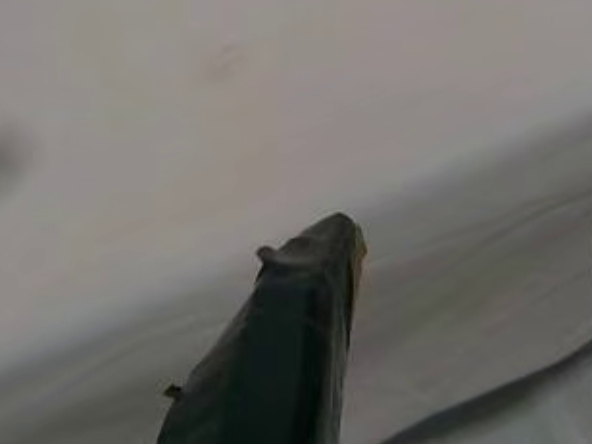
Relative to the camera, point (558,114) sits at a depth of 36.2 centimetres.
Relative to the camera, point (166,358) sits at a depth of 35.9 centimetres.
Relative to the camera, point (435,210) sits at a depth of 35.8 centimetres.
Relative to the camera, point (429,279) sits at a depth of 38.3 centimetres.
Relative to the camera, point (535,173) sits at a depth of 36.5 centimetres.
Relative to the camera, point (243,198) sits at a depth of 35.6 centimetres.
